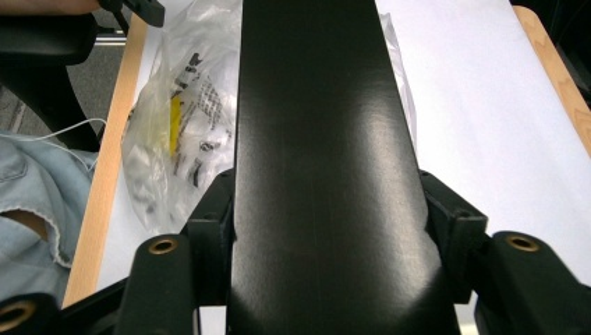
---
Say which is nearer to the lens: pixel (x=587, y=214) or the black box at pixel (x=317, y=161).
black box at pixel (x=317, y=161)
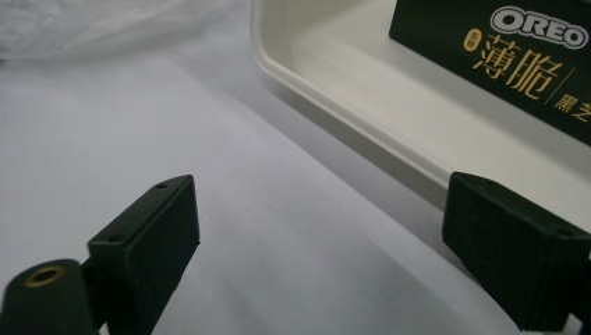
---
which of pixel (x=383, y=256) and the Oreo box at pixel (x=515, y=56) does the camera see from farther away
Oreo box at pixel (x=515, y=56)
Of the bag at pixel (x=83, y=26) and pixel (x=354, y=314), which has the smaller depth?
pixel (x=354, y=314)
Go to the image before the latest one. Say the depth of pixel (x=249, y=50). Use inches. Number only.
4.8
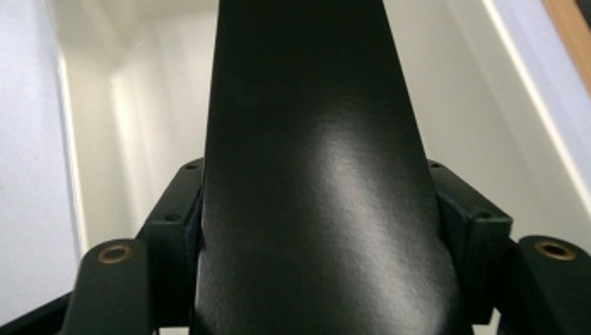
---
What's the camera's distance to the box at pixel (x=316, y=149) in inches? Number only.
3.4
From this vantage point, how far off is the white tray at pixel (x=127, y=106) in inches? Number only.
8.5
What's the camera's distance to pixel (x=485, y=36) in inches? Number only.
7.4
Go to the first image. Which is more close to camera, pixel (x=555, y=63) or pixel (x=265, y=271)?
pixel (x=265, y=271)
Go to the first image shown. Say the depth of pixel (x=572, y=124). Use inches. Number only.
15.0
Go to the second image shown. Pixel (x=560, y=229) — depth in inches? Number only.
2.4
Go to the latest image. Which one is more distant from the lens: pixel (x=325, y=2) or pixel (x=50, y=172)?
pixel (x=50, y=172)
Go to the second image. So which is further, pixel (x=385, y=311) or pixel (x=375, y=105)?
pixel (x=375, y=105)
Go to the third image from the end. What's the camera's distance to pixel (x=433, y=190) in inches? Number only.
3.4
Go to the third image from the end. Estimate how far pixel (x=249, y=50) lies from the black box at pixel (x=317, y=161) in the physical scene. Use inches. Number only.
2.4
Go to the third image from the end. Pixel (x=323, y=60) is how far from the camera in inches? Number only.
4.7
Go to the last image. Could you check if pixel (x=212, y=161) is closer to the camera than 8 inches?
yes
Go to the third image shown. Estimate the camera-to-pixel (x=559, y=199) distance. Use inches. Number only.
6.9
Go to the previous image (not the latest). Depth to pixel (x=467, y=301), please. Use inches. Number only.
4.3
